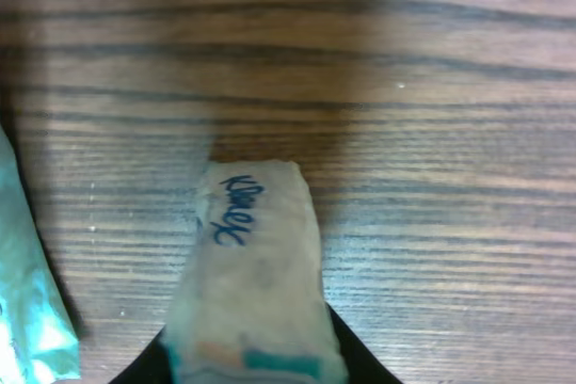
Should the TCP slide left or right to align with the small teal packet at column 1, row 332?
left

